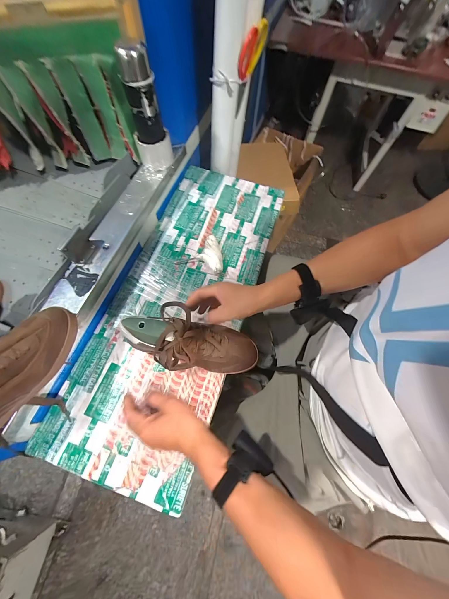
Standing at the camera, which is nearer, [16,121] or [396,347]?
[396,347]

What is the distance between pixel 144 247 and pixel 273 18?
1.368 meters

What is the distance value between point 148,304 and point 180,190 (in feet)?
1.234

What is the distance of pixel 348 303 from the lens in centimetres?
48.2

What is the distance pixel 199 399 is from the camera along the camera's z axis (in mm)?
488

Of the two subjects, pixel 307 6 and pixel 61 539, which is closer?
pixel 61 539

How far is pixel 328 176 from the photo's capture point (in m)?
1.567

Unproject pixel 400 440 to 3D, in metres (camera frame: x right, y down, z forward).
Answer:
(0.208, 0.167, 0.273)

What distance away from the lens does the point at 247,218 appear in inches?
26.68

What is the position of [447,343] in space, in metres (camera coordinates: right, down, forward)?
(0.204, 0.040, 0.212)

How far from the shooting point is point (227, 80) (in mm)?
545

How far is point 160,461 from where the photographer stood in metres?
0.444

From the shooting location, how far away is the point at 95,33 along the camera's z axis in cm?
47.2

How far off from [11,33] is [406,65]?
149.8 cm

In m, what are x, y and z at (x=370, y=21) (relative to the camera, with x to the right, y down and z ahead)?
(0.716, -1.363, 1.135)

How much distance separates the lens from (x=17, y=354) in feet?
1.219

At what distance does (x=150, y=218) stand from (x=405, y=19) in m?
1.490

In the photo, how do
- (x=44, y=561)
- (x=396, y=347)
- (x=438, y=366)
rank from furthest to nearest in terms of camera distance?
(x=44, y=561)
(x=396, y=347)
(x=438, y=366)

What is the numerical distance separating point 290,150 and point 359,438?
54.24 inches

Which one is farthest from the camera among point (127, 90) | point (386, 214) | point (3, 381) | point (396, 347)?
point (386, 214)

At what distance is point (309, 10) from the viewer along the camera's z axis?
47.87 inches

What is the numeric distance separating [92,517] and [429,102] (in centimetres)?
246.6

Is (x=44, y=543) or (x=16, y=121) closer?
(x=16, y=121)
